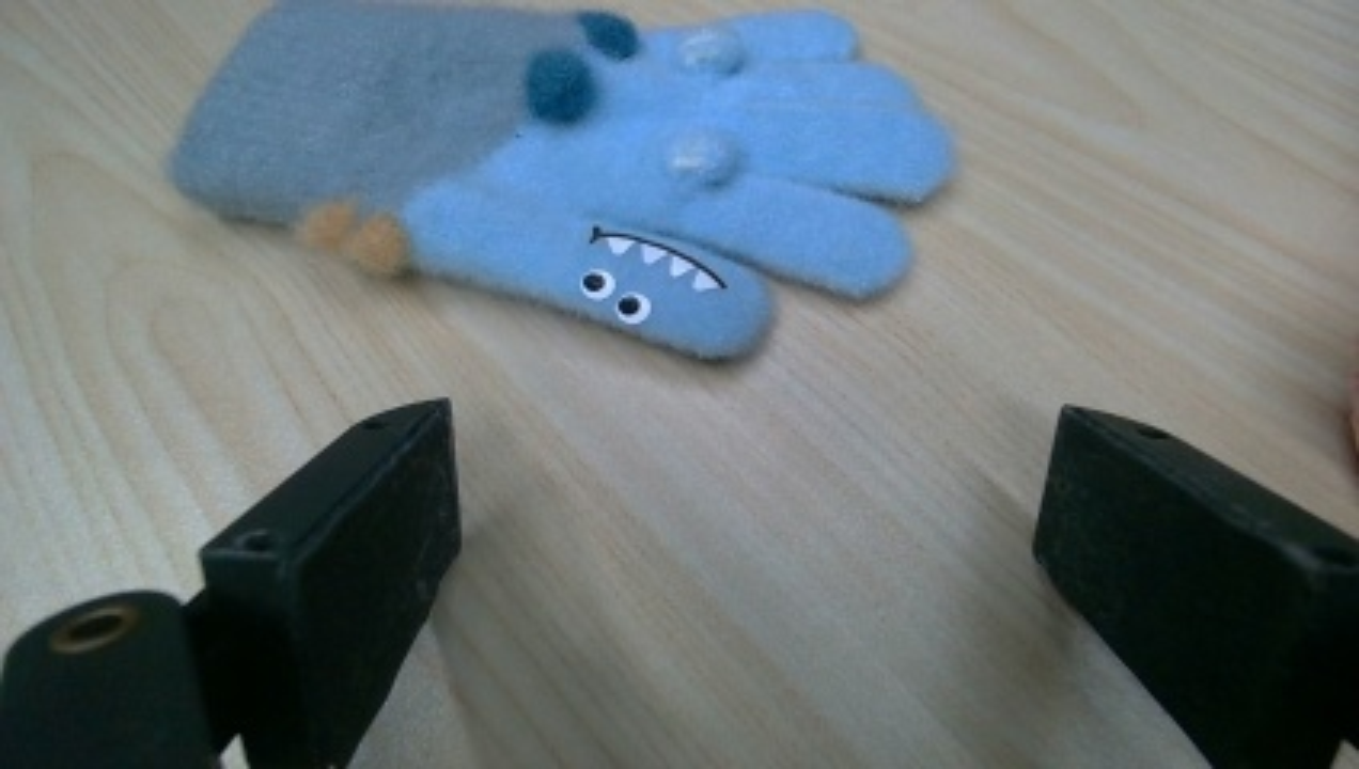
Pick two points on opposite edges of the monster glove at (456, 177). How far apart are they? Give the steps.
Physical size ≈ 13.4 cm
Edges: (171, 170), (930, 190)
Size in the image = √((930 − 171)² + (190 − 170)²) = 759 px
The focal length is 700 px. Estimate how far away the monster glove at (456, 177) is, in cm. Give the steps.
Distance = focal length × physical size / size in the image = 700 × 13.4 / 759 = 12.4 cm
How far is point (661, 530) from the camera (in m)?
0.102
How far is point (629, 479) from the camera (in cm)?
10.6
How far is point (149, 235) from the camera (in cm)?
12.9
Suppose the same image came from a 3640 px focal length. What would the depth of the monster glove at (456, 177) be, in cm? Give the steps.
Distance = focal length × physical size / size in the image = 3640 × 13.4 / 759 = 64.3 cm
